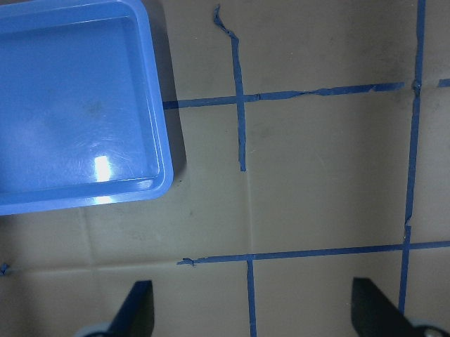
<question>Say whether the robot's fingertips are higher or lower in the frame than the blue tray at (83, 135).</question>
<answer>lower</answer>
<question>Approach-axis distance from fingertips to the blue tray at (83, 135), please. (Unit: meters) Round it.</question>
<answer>0.31</answer>
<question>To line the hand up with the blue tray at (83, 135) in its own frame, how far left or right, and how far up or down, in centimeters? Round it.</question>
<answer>21 to the left / 7 up</answer>
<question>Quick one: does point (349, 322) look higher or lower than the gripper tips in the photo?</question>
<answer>lower</answer>
